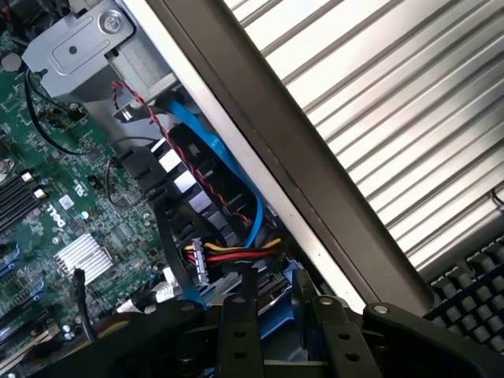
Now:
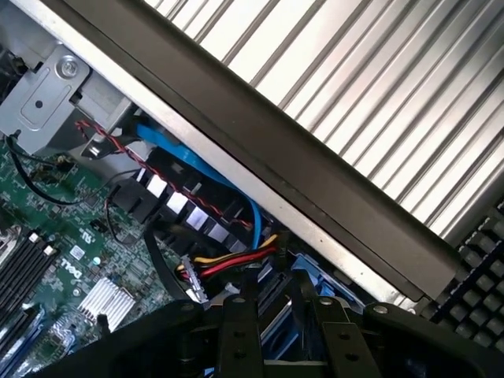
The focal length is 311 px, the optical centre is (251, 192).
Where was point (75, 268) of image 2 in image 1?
[59, 217]
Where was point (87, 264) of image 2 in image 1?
[73, 215]
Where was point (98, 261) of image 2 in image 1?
[85, 216]
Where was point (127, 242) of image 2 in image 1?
[120, 205]
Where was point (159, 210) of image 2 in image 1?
[165, 185]
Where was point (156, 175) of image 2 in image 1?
[173, 151]
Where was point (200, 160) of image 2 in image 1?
[227, 151]
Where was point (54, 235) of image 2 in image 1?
[47, 180]
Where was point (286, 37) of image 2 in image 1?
[321, 51]
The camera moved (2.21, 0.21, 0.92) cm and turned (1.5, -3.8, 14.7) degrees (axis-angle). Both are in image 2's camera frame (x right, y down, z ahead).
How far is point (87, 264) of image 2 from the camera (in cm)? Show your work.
In image 1: (73, 215)
Lens distortion: small
With the camera's turn undone = (73, 215) rotated by (-1.5, 3.8, -14.7) degrees = (111, 263)
Parallax in x = 111 - 87 = 24 px
Pixels from centre = 111 - 251 = -140 px
Depth = (focal length · move right - pixels from centre · move ahead) / parallax = (311 · 2.21 - (-140) · 0.92) / 24 = (687.31 - (-128.8)) / 24 = 816.11 / 24 = 34.0 cm
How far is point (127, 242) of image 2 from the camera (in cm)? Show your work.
In image 1: (120, 205)
Lens distortion: small
With the camera's turn undone = (120, 205) rotated by (-1.5, 3.8, -14.7) degrees = (151, 242)
Parallax in x = 151 - 127 = 24 px
Pixels from centre = 151 - 251 = -100 px
Depth = (focal length · move right - pixels from centre · move ahead) / parallax = (311 · 2.21 - (-100) · 0.92) / 24 = (687.31 - (-92)) / 24 = 779.31 / 24 = 32.5 cm
